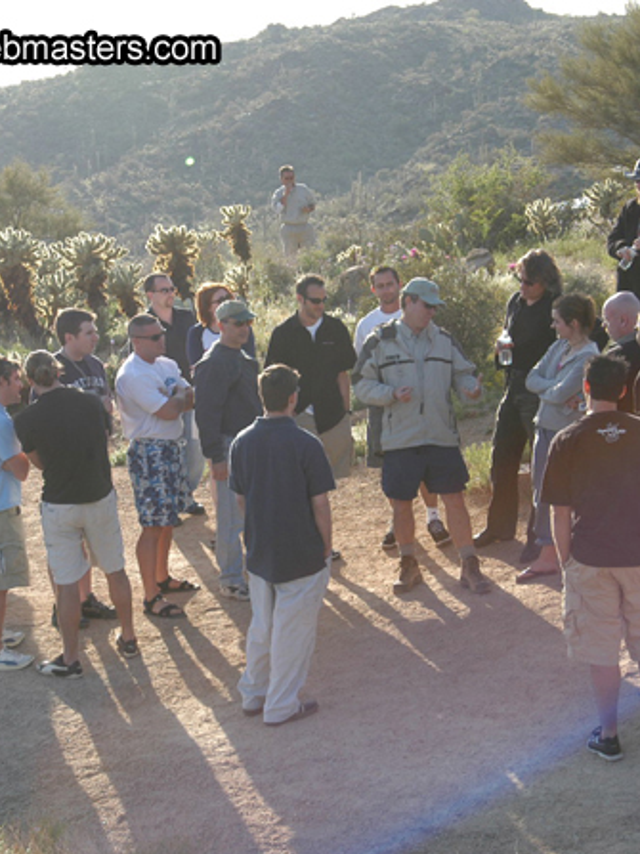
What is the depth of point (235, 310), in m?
12.185
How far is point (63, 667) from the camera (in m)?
11.197
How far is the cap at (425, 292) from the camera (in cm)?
1165.0
